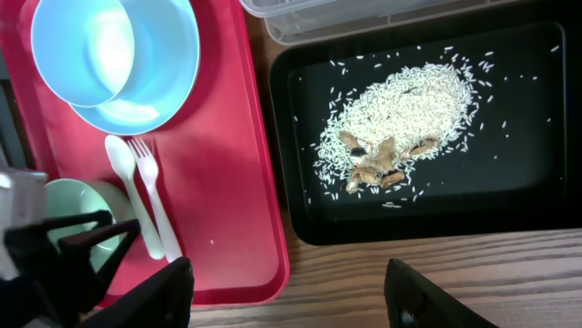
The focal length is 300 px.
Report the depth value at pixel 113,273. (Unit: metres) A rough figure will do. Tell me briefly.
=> The range from the camera to pixel 113,273 is 0.27m.
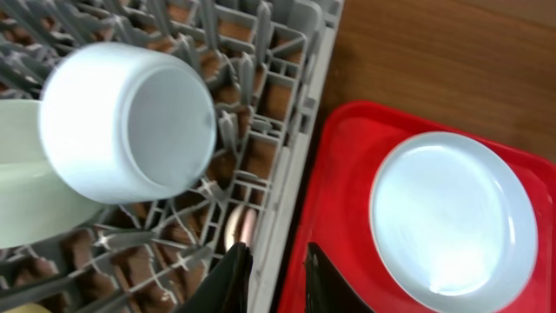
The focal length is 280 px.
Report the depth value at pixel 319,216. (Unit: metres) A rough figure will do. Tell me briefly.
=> The range from the camera to pixel 319,216 is 0.29m.
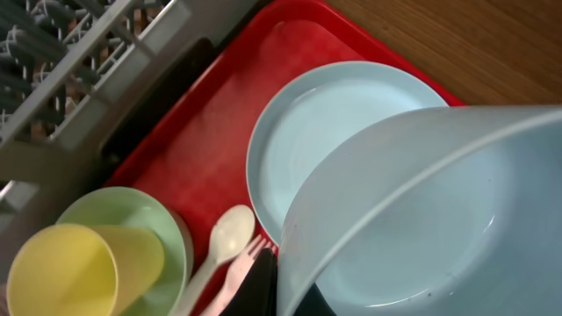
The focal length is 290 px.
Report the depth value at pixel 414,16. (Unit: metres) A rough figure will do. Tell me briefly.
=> The range from the camera to pixel 414,16 is 0.27m.
